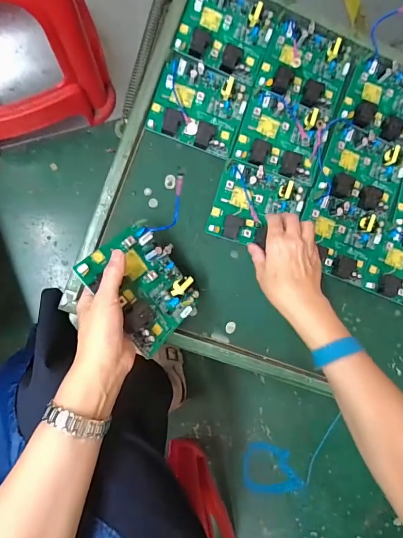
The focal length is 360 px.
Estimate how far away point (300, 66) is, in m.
0.53
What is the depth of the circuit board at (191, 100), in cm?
51.7
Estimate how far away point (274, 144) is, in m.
0.52
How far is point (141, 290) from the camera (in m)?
0.41
